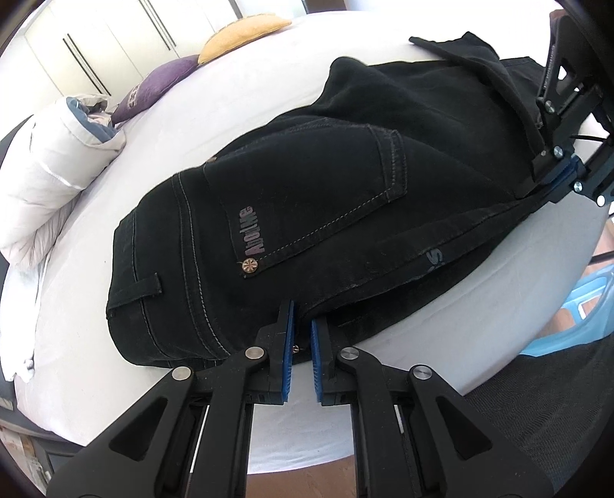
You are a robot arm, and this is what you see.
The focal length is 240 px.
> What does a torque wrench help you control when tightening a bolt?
How much turning force is applied
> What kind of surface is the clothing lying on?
A bed with a white sheet
> Of the black denim pants seen at (307, 214) and the spot at pixel (192, 403), which is a longer way from the camera?
black denim pants seen at (307, 214)
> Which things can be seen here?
There is a black denim garment, a purple pillow, a yellow pillow, some white bedding, white cabinets and black gripper parts.
> Camera distance of the spot at pixel (334, 293) (millimetres)? Number only.
114
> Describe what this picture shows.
Black gripper jaws with blue tips are at the edge of a dark denim garment spread on a bed, with pillows and cabinets behind it.
> How much distance separates the camera from the spot at pixel (313, 429) (millimetres)? Number only.
117
